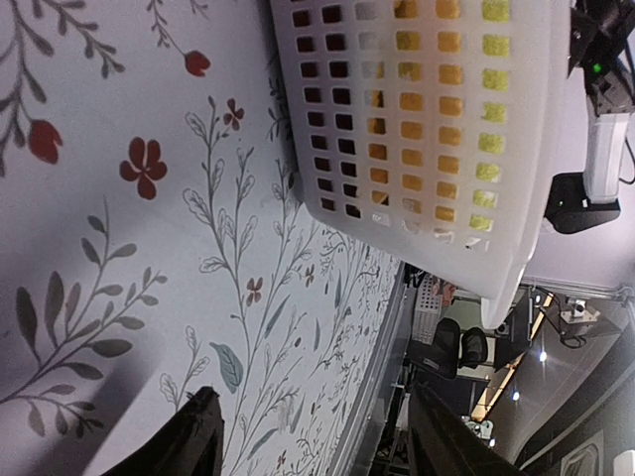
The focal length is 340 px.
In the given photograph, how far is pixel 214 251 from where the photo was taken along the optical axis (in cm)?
12.0

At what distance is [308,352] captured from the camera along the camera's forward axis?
220 millimetres

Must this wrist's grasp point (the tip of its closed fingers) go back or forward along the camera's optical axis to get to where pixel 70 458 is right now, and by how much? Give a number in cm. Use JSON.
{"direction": "back", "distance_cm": 3.2}

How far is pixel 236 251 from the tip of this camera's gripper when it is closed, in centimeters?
6.7

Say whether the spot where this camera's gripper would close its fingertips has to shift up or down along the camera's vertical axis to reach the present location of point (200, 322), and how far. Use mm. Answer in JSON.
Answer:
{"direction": "up", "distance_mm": 19}

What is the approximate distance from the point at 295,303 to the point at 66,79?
6.30 inches

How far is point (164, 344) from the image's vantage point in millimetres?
99

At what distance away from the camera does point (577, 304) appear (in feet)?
2.833

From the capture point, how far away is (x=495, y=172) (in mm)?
94

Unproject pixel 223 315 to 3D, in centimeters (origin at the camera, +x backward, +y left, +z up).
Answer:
(-12.9, 3.6, -3.3)

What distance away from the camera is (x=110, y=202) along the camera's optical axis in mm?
77

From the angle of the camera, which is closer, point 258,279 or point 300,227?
point 258,279

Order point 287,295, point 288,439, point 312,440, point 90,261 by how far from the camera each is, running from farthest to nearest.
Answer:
point 312,440, point 288,439, point 287,295, point 90,261

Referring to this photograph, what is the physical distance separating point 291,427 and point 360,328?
6.68 inches

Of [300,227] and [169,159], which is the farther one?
[300,227]

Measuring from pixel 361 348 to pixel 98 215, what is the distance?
0.355m

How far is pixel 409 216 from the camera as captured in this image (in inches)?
5.01

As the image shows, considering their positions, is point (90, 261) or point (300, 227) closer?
point (90, 261)

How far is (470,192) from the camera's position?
0.104 meters

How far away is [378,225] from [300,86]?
0.065m

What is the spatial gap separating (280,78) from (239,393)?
14.8 centimetres

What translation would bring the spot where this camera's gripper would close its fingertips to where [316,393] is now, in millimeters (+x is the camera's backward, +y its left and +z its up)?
(-154, -1, -75)

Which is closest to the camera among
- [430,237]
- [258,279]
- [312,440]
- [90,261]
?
[90,261]

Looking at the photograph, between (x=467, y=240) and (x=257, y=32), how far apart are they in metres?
0.118

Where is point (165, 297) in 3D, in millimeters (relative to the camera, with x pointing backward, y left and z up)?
(-98, 47, -20)

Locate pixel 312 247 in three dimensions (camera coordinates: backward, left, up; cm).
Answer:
(-20.5, 0.2, -0.9)

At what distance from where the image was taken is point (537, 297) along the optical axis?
35.41 inches
